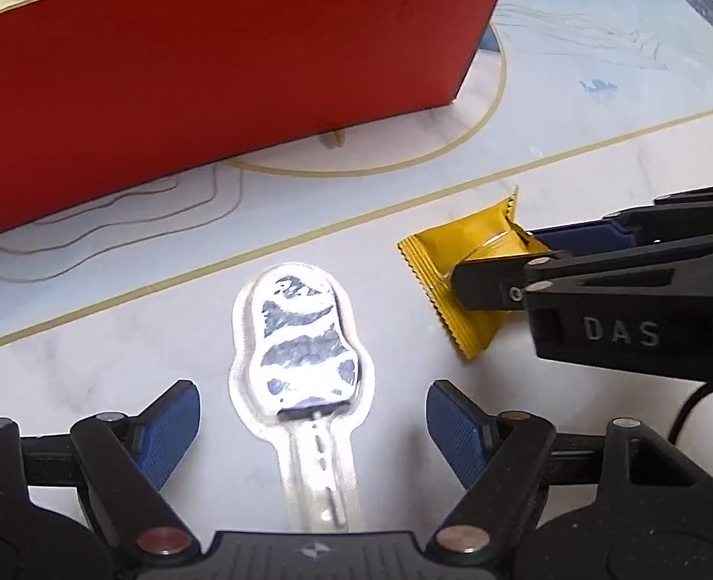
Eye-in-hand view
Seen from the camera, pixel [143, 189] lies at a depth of 8.0 inches.
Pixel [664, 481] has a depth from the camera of 3.0 inches.
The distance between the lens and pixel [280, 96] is 7.5 inches.
